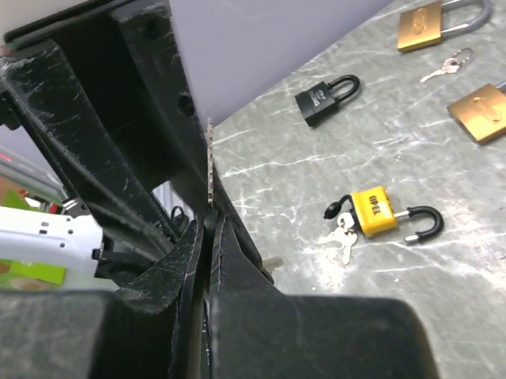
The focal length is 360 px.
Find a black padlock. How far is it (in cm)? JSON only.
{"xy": [317, 102], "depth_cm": 49.6}
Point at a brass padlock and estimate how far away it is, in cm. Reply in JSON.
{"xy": [420, 30], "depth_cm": 45.6}
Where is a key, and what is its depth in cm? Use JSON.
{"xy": [450, 66], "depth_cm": 42.1}
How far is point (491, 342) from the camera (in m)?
0.289
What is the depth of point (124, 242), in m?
0.184
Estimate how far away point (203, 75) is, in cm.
61.3
